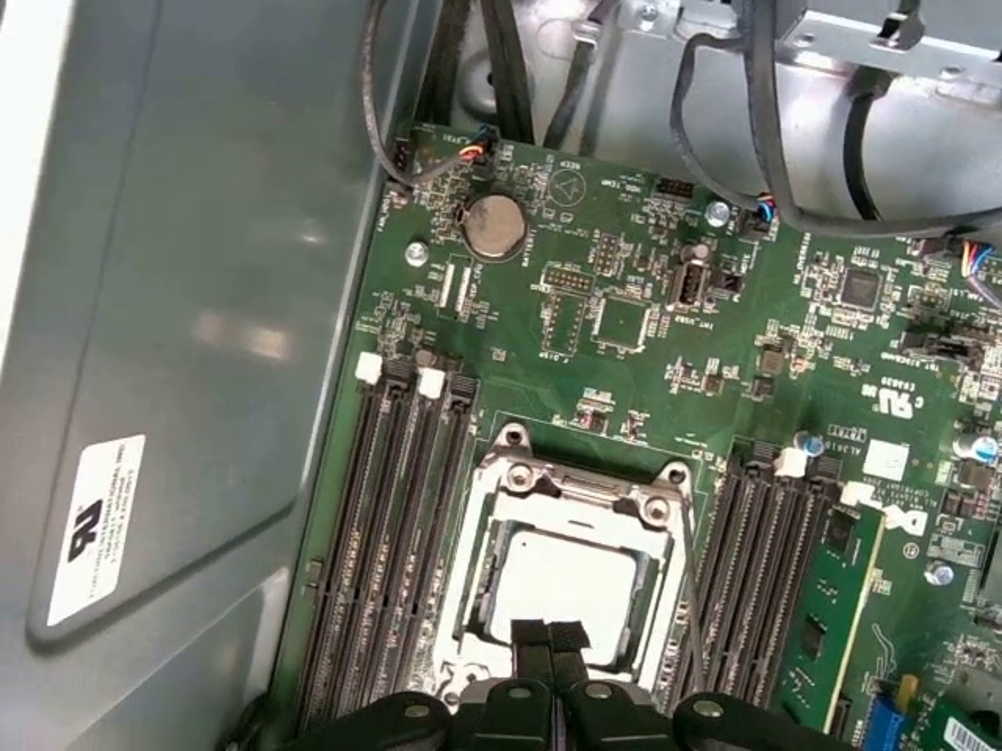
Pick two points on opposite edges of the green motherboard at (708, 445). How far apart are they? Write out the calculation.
Actual size ~ 21.2 cm
Edge pixels: (327, 439), (957, 450)
Size in pixels = sqrt((957 - 327)**2 + (450 - 439)**2) = 630 px
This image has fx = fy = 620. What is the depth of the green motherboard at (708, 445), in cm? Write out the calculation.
Distance from the camera = focal length * actual size / size in pixels = 620 * 21.2 / 630 = 20.9 cm
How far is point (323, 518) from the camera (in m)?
0.21
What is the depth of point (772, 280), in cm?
20.5
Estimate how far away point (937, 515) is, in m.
0.20
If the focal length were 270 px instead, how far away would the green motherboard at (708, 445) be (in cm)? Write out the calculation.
Distance from the camera = focal length * actual size / size in pixels = 270 * 21.2 / 630 = 9.1 cm
